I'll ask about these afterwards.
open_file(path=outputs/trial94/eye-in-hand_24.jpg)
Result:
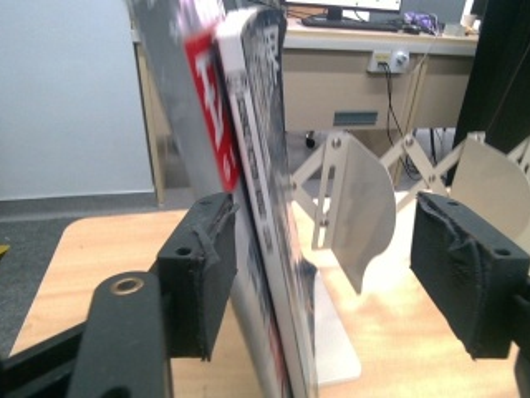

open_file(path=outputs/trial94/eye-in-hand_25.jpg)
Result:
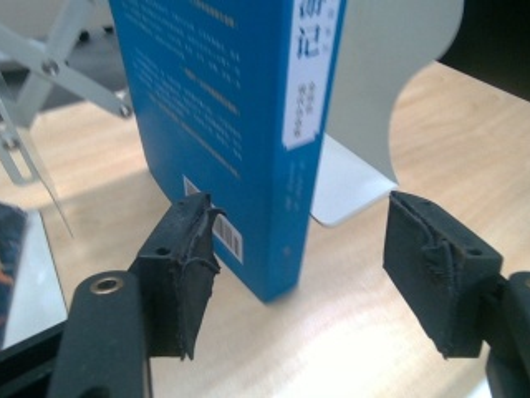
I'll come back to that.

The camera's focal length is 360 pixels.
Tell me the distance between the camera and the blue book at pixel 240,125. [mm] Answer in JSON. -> {"value_mm": 155}
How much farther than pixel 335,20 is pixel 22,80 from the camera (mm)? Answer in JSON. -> {"value_mm": 1529}
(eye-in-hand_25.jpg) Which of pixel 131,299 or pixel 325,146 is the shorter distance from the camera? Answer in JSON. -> {"value": "pixel 131,299"}
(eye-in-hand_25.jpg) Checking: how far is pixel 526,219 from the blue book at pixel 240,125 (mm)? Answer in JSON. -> {"value_mm": 266}
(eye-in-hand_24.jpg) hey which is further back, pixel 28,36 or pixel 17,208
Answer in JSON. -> {"value": "pixel 17,208"}
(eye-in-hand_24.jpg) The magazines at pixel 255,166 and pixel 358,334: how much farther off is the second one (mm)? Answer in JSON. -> {"value_mm": 207}
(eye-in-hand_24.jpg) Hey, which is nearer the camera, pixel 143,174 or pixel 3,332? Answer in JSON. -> {"value": "pixel 3,332"}
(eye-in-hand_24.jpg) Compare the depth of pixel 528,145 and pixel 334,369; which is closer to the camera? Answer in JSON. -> {"value": "pixel 334,369"}
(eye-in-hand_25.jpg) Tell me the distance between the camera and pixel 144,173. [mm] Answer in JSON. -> {"value_mm": 315}
